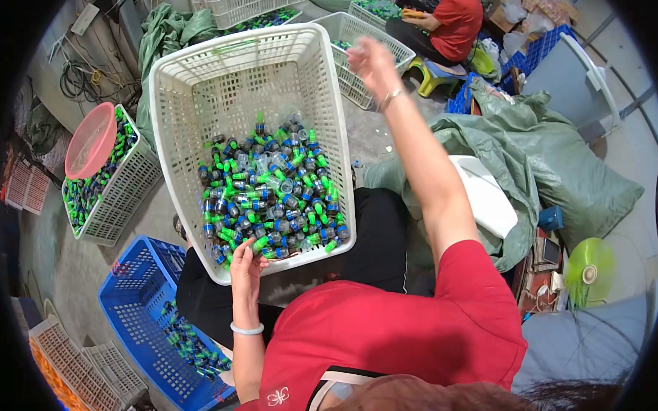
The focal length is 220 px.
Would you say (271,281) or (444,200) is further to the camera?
(271,281)

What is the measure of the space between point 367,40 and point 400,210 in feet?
1.34

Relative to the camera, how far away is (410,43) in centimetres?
113.4

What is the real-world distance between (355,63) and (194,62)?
1.281 feet

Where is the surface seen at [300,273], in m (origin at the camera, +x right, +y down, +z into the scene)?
(-0.121, 0.288, 0.903)

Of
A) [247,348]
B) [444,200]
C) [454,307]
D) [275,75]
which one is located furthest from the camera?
[275,75]

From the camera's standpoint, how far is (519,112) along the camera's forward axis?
23.72 inches

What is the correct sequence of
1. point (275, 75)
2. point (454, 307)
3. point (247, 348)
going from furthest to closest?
point (275, 75), point (247, 348), point (454, 307)

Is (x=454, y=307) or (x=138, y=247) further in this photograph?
(x=138, y=247)

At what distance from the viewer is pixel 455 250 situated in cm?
25.5

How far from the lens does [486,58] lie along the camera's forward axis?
129.6 centimetres

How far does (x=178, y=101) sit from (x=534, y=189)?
1.10m

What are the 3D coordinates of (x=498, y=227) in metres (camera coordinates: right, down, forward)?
(0.413, 0.053, 0.423)

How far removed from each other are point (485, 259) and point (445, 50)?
1364 millimetres

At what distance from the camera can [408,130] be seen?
0.32 metres

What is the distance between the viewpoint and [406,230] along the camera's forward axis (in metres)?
0.57

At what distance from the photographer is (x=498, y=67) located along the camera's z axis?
1230mm

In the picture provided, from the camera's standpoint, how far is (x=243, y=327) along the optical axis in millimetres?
394

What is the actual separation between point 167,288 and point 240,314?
2.270 ft

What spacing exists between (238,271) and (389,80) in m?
0.46

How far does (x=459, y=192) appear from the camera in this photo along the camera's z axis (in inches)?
11.98

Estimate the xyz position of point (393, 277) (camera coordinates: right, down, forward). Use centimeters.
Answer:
(17.7, 19.9, 56.8)

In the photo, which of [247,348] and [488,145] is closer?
[247,348]
